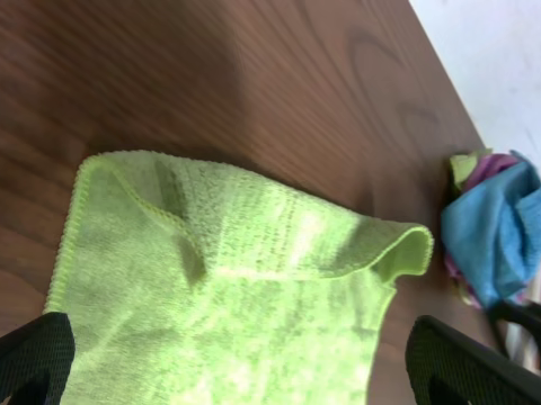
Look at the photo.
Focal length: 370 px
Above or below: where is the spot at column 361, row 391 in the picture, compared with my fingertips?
below
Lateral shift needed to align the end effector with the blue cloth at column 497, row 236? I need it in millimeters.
right by 304 mm
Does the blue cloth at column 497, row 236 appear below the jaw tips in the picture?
no
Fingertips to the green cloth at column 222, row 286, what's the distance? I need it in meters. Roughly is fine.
0.12 m
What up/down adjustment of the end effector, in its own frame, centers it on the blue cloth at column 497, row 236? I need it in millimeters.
down by 148 mm
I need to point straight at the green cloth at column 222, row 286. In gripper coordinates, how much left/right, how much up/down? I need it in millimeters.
left by 7 mm, then down by 66 mm
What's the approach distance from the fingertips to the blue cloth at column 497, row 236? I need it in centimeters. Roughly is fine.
29 cm
